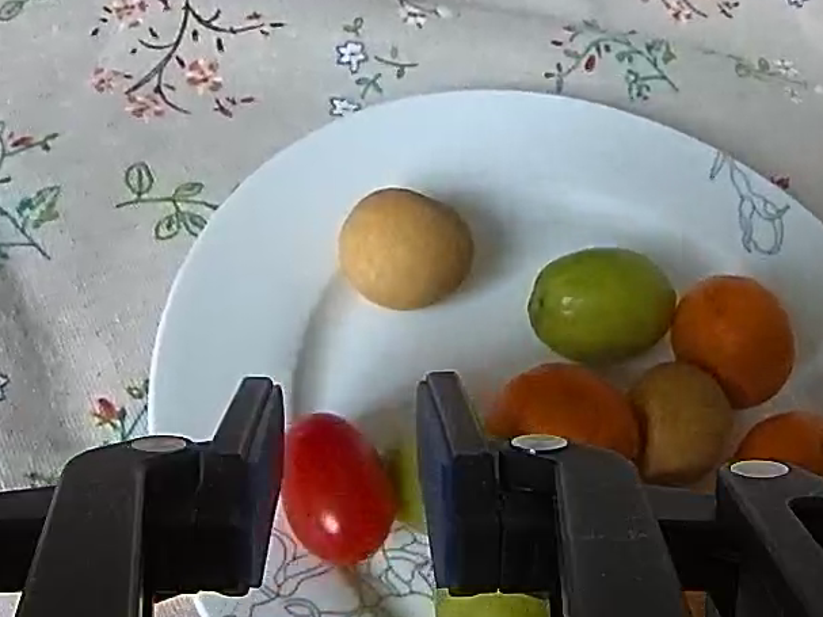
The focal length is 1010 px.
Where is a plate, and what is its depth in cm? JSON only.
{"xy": [548, 178], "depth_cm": 27.7}
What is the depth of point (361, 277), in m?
0.229
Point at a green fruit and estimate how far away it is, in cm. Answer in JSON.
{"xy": [601, 307], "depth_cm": 22.7}
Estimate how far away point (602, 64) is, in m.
0.320
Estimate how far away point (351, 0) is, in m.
0.306
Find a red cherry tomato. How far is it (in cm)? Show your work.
Pixel: (338, 496)
Opposite edges: (298, 421), (366, 557)
Size in pixels = sqrt((366 - 298)^2 + (557 - 421)^2) = 152 px
Real size: about 3.0 cm
Distance from the camera = focal length * real size / size in pixels = 1010 * 3.0 / 152 = 19.9 cm
